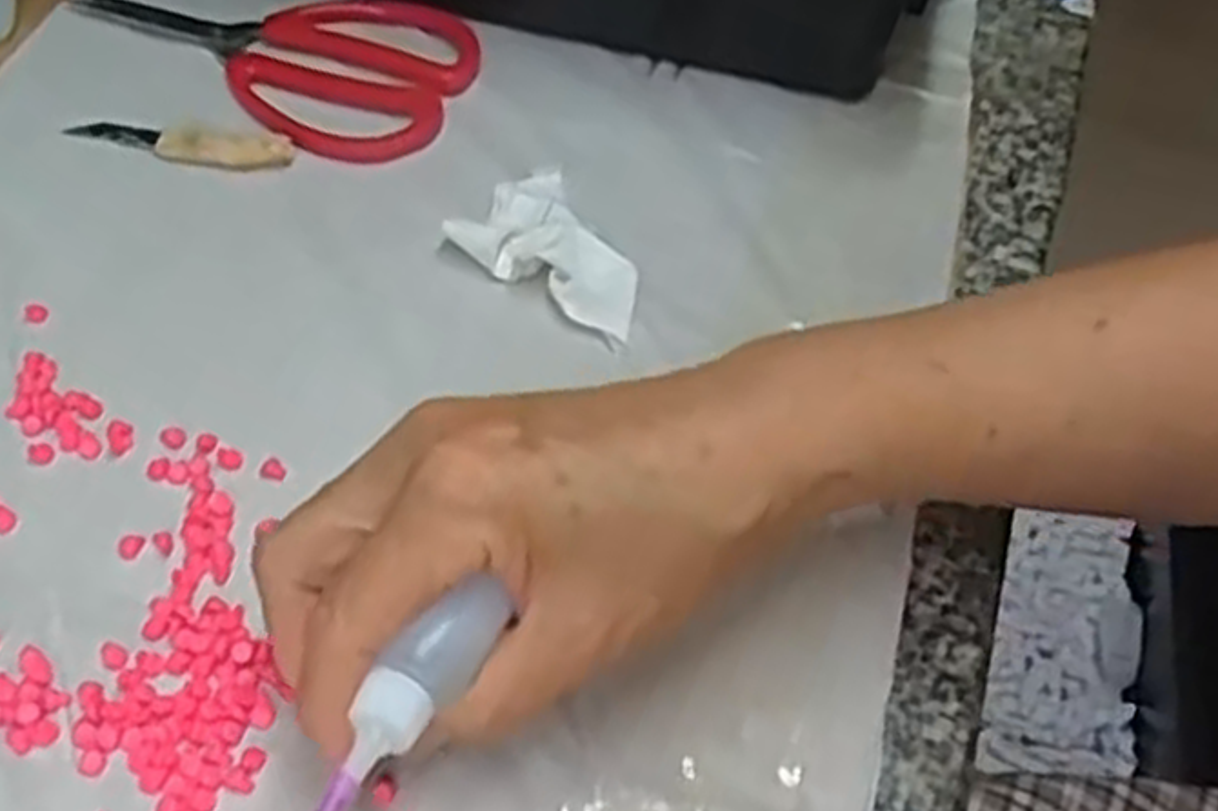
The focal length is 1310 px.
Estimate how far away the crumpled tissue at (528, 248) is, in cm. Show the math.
Opposite edges: (453, 219), (618, 345)
Physical size parallel to the image plane ~ 7.0 cm
Size in the image = sqrt((618 - 453)**2 + (345 - 219)**2) = 208 px
Distance from the camera = focal length * physical size / size in the image = 1310 * 7.0 / 208 = 44.1 cm
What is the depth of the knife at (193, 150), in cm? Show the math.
Opposite edges: (63, 133), (295, 153)
Physical size parallel to the image plane ~ 8.4 cm
Size in the image = sqrt((295 - 63)**2 + (153 - 133)**2) = 233 px
Distance from the camera = focal length * physical size / size in the image = 1310 * 8.4 / 233 = 47.2 cm
